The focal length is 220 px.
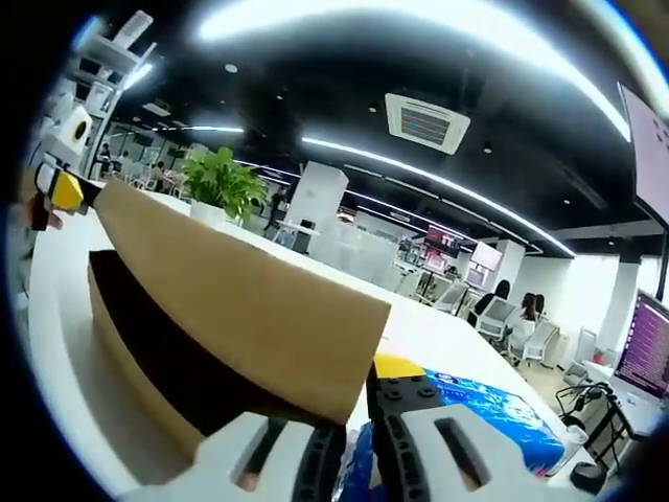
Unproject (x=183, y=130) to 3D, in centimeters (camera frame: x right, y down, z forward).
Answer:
(-450.5, -333.8, 387.9)

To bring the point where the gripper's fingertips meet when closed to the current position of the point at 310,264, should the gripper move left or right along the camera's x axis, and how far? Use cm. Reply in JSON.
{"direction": "left", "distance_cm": 19.8}

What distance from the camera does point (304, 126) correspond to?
341.0cm

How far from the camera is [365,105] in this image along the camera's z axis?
7.856ft

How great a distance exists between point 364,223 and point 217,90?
4088 millimetres

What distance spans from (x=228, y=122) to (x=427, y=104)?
4.233m

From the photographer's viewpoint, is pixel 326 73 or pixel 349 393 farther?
pixel 326 73

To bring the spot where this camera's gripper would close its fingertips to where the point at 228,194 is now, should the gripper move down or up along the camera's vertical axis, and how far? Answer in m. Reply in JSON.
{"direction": "up", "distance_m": 0.258}

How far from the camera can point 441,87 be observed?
5.234ft

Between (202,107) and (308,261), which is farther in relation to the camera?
(202,107)

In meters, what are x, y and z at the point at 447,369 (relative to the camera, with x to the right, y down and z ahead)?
(0.215, 0.257, 0.410)

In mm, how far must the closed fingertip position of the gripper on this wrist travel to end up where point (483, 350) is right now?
702

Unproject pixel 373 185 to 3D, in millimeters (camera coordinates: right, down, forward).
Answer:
(506, -1563, 4811)

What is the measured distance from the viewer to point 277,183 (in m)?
4.975

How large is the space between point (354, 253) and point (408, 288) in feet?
7.159

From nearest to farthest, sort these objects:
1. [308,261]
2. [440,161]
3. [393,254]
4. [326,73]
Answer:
[308,261] < [393,254] < [326,73] < [440,161]

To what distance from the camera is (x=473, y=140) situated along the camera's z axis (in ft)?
7.383

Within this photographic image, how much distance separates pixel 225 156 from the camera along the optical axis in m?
0.602

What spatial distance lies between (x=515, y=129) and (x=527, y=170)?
867mm

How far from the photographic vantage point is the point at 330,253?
49.22 inches

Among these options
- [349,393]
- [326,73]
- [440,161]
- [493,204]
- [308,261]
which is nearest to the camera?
[349,393]

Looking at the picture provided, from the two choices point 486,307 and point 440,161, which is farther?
point 440,161

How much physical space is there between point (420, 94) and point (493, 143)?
1.116 metres

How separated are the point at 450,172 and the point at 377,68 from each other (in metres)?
2.280

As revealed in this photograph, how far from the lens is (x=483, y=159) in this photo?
8.286ft

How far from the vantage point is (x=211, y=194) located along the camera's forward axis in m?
0.611

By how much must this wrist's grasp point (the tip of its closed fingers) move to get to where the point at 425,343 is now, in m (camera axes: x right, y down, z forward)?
(0.190, 0.185, 0.409)
